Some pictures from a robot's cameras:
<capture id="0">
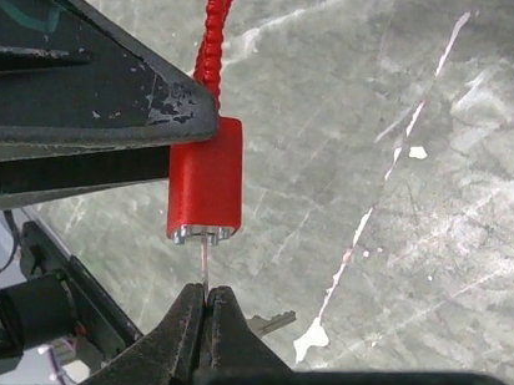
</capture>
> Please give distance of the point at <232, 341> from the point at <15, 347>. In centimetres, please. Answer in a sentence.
From the point at <232, 341> to the point at <15, 347> it is 42.3 centimeters.
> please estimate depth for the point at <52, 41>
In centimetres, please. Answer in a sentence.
The z-distance from the camera to the point at <52, 41> is 14.0 centimeters.
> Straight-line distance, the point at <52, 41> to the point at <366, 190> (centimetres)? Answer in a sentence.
The point at <52, 41> and the point at <366, 190> sit about 18.3 centimeters from each other.
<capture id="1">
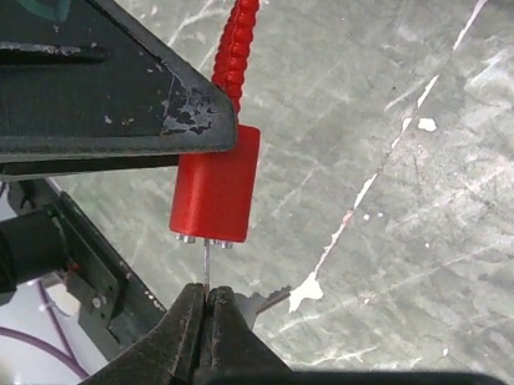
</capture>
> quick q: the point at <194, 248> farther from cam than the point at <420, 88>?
Yep.
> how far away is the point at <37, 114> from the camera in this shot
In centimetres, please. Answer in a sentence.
The point at <37, 114> is at a depth of 12.6 centimeters.
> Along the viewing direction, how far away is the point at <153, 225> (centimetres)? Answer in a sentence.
Along the camera's viewing axis, the point at <153, 225> is 43.1 centimeters out.
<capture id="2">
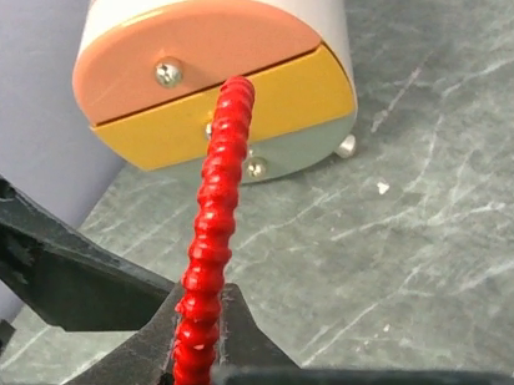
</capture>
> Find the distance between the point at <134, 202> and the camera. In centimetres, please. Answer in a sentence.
Measured from the camera, the point at <134, 202> is 67.2 centimeters away.
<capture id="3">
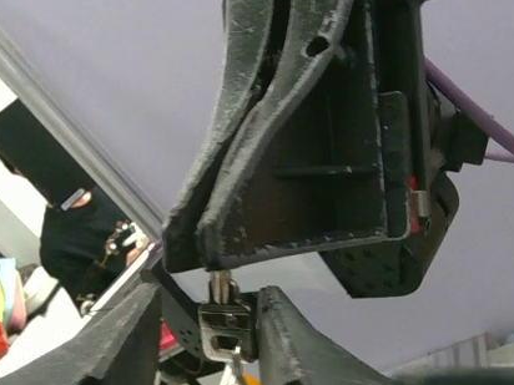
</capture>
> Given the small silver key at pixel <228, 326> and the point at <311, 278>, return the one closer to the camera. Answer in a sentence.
Of the small silver key at pixel <228, 326> and the point at <311, 278>, the shallower in depth is the small silver key at pixel <228, 326>.
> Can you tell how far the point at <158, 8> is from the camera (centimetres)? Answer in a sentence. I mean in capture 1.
The point at <158, 8> appears at a camera distance of 36.9 centimeters.
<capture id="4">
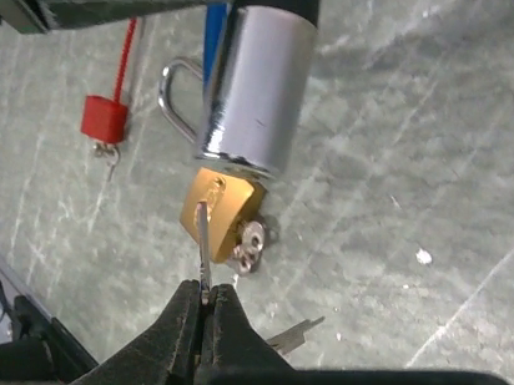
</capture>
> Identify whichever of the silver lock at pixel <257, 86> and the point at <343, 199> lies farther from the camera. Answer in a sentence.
Checking the silver lock at pixel <257, 86> against the point at <343, 199>, the farther from the camera turns out to be the point at <343, 199>.
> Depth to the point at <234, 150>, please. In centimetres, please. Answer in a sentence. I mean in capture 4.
From the look of it, the point at <234, 150> is 13.2 centimeters from the camera.
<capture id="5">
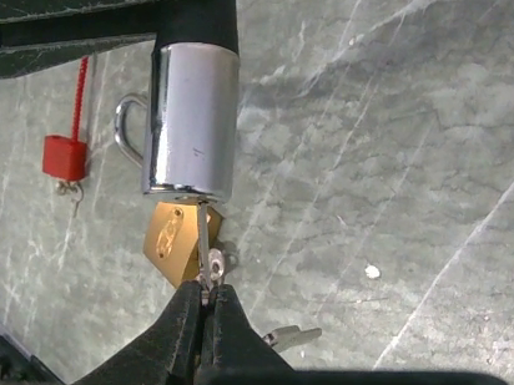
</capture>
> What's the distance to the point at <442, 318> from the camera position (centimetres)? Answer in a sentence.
The image puts the point at <442, 318> at a depth of 24.2 centimeters.
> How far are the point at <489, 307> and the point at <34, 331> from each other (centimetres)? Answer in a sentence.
A string stretched from the point at <489, 307> to the point at <34, 331> would measure 46.8 centimeters.
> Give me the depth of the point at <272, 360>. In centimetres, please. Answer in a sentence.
The point at <272, 360> appears at a camera distance of 8.8 centimeters.
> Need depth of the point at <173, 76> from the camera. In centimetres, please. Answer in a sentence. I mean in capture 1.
The camera sees the point at <173, 76> at a depth of 13.3 centimeters.
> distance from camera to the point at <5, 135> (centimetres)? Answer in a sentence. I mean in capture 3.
From the look of it, the point at <5, 135> is 94.9 centimeters from the camera.
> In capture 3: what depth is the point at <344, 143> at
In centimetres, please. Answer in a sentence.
The z-distance from the camera to the point at <344, 143> is 18.9 centimeters.
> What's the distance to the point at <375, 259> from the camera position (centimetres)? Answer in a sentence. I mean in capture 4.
Measured from the camera, the point at <375, 259> is 27.4 centimeters away.
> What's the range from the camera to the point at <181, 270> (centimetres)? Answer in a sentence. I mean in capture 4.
Relative to the camera, the point at <181, 270> sits at a depth of 39.0 centimeters.
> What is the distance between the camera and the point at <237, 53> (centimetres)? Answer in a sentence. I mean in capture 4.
The z-distance from the camera to the point at <237, 53> is 13.5 centimeters.
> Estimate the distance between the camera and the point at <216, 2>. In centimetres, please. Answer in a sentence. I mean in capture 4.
The point at <216, 2> appears at a camera distance of 15.5 centimeters.
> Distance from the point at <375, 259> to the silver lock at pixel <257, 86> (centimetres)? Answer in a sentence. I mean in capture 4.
Measured point to point, the silver lock at pixel <257, 86> and the point at <375, 259> are 16.3 centimeters apart.
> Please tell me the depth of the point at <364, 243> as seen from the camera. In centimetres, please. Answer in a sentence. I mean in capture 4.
Seen from the camera, the point at <364, 243> lies at a depth of 27.7 centimeters.
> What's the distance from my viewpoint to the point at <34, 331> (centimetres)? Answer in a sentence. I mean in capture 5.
The point at <34, 331> sits 54.5 centimeters from the camera.
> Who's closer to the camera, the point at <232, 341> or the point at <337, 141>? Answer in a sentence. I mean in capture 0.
Between the point at <232, 341> and the point at <337, 141>, the lens is nearest to the point at <232, 341>.
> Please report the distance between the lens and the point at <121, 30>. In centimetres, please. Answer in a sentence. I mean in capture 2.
Along the camera's viewing axis, the point at <121, 30> is 39.2 centimeters out.
